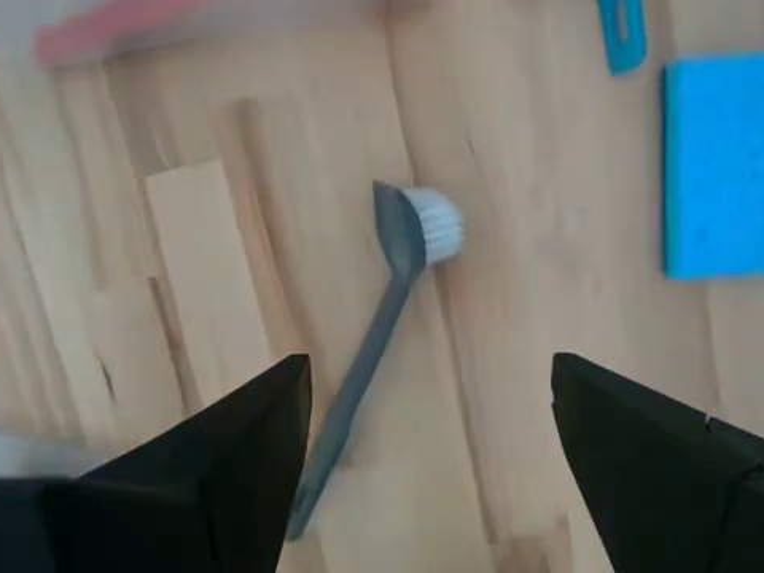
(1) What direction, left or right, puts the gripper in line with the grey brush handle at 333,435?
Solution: left
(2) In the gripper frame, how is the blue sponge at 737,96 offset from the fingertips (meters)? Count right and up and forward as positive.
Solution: 0.153, 0.060, 0.160
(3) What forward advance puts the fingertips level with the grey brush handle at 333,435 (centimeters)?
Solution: 13.8
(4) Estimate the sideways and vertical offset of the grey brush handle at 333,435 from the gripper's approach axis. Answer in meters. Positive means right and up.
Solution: -0.041, -0.112
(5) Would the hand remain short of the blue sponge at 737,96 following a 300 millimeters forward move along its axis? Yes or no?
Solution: no
